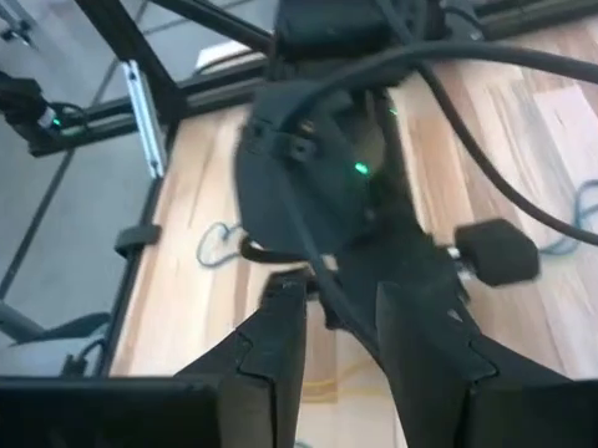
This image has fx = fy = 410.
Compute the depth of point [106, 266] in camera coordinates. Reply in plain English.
That's 1712 mm.
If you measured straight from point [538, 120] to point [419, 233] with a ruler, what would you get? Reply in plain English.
It's about 271 mm.
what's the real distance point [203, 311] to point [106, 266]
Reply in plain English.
Roughly 1496 mm.
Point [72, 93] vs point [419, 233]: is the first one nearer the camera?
No.
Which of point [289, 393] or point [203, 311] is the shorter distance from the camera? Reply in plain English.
Point [289, 393] is closest.
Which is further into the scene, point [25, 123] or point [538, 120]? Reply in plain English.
Point [25, 123] is more distant.
